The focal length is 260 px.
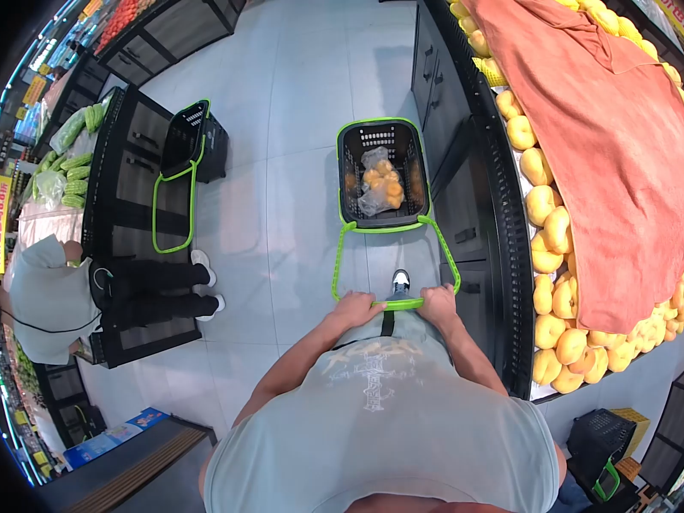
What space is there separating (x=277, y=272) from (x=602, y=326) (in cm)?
153.7

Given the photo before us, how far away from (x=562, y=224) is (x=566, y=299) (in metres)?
0.148

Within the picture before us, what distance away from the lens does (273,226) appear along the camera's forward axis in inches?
61.53

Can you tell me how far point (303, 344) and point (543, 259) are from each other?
0.526 m

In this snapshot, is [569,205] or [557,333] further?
[557,333]

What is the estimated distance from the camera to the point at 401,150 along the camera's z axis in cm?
122.3

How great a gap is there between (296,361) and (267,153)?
1480 millimetres

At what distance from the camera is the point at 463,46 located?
1.745 ft

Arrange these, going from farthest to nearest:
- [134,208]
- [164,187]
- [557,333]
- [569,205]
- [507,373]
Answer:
1. [164,187]
2. [134,208]
3. [507,373]
4. [557,333]
5. [569,205]

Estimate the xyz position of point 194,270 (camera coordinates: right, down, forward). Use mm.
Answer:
(-1040, 95, 1636)

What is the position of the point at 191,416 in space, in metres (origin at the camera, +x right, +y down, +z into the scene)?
(-1.398, 1.425, 1.746)

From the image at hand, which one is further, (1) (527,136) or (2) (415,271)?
(2) (415,271)

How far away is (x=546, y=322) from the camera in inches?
16.65

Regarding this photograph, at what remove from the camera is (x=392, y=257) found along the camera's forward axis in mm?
1396

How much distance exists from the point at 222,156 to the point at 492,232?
167.2 centimetres

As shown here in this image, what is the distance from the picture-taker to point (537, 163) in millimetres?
428

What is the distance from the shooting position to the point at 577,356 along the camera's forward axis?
36.1cm

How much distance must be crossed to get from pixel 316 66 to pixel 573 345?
6.821 ft

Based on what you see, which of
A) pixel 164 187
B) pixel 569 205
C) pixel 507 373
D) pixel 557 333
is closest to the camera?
pixel 569 205

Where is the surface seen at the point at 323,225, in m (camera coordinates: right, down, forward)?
(-0.107, -0.181, 1.510)

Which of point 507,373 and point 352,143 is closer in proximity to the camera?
point 507,373

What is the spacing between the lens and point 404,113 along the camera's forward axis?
140.2 centimetres

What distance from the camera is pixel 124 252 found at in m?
0.995
